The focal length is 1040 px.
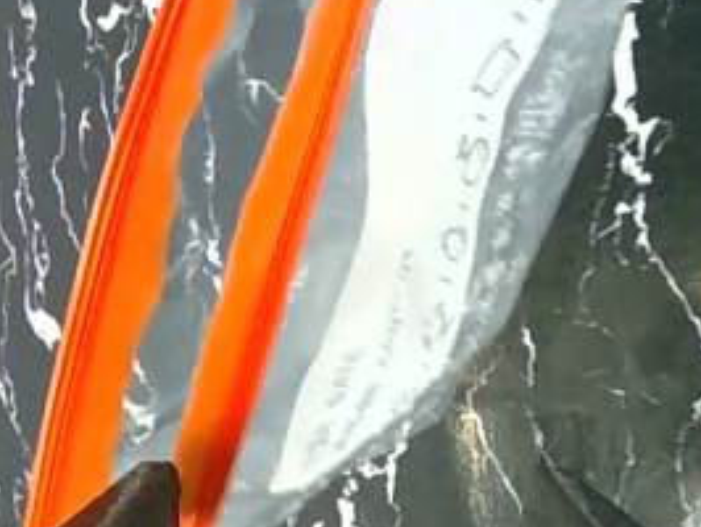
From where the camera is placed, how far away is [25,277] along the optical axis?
517 mm

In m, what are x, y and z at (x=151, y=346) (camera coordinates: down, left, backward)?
(0.037, 0.088, -0.455)

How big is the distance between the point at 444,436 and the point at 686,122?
13.2 cm

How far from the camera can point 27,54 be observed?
0.504 meters

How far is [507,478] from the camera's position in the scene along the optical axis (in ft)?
1.115

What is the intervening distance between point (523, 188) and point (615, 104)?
0.128ft

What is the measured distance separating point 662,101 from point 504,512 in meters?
0.141

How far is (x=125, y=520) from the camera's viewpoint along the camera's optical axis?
118 mm

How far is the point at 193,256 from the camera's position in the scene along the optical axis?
1.429 feet

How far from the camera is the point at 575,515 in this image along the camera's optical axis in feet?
0.388

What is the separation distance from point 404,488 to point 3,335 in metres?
0.261

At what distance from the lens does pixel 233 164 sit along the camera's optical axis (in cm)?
41.7

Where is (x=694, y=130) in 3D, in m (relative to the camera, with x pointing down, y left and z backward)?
(-0.037, -0.098, -0.296)

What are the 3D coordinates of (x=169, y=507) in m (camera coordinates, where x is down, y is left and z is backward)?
(0.033, 0.025, -0.140)

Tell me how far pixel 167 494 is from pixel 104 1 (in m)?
0.367

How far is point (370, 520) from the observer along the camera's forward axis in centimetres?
37.9

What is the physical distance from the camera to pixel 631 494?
1.022 feet

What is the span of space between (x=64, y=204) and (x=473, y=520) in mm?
255
